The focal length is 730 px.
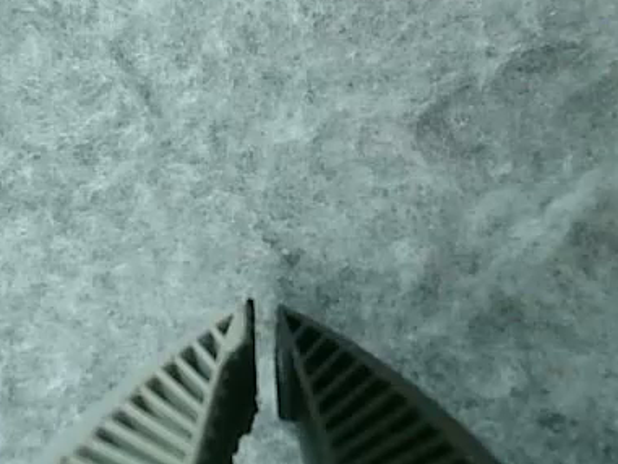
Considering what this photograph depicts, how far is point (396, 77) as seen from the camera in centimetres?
15.9

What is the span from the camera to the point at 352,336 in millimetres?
151

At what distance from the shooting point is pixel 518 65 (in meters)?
0.157

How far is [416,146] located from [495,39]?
0.029m

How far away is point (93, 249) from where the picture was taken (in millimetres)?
160

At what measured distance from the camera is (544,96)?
155 mm

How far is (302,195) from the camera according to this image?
15.7 centimetres

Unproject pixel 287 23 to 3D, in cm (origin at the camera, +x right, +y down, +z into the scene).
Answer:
(-0.5, -4.6, 16.4)

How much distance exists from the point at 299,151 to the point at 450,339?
0.051m

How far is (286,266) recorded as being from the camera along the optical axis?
155 millimetres

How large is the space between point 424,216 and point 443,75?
3.2 centimetres

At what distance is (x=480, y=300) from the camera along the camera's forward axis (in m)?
0.149

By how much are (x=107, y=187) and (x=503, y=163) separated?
0.086 metres

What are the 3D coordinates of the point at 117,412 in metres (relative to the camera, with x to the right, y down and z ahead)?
(-0.027, 0.026, 0.106)

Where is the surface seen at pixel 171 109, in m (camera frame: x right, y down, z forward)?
(-0.030, -0.027, 0.164)

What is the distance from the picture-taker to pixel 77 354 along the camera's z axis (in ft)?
0.514

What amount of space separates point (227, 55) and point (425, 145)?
0.159 feet

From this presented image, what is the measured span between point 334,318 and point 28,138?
0.079m
